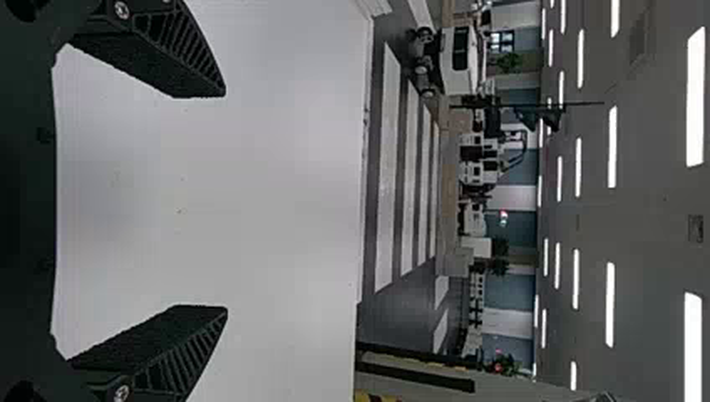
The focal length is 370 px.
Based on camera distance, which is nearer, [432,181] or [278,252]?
[278,252]

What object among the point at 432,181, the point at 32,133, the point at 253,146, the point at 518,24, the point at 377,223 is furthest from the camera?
the point at 518,24

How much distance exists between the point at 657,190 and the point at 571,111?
16.761 feet

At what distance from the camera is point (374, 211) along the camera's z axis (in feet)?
10.166

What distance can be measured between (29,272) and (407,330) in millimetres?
4701

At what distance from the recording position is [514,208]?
40.971 feet

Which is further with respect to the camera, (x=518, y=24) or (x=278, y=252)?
(x=518, y=24)

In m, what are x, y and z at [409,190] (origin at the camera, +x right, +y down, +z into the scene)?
(0.576, -0.110, 4.309)

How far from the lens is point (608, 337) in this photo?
535.4 centimetres

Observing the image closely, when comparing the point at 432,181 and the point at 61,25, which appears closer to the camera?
the point at 61,25

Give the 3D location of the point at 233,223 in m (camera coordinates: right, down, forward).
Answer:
(-0.116, 0.022, 0.331)

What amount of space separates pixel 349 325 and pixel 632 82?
19.511 feet

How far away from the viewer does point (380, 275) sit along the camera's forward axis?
10.915ft

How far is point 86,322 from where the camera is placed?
213 mm

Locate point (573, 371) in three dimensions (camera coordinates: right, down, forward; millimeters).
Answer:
(4328, 3494, 7331)

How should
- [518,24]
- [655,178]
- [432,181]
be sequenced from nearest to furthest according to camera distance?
1. [655,178]
2. [432,181]
3. [518,24]

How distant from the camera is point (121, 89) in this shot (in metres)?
0.229

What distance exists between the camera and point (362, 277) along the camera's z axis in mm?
2869

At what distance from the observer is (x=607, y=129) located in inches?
229.79

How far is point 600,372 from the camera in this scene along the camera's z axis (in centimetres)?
570.4

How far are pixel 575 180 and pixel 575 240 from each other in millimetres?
1311

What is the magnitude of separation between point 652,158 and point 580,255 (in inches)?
145.61

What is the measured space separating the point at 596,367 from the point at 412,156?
4829 millimetres
